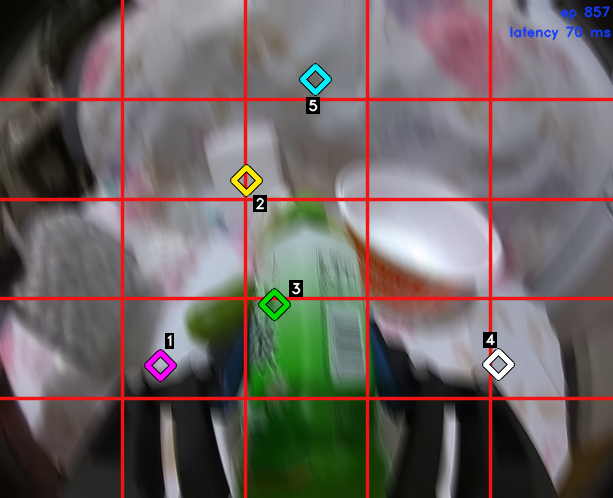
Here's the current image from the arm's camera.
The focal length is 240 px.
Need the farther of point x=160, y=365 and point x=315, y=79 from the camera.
Point x=315, y=79, by depth.
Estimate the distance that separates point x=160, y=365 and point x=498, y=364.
Close to 27.9 cm.
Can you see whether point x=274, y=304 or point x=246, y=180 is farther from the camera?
I think point x=246, y=180.
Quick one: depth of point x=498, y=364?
Point x=498, y=364 sits about 14.5 cm away.
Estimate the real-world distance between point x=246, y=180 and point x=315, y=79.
I'd say 11.8 cm.
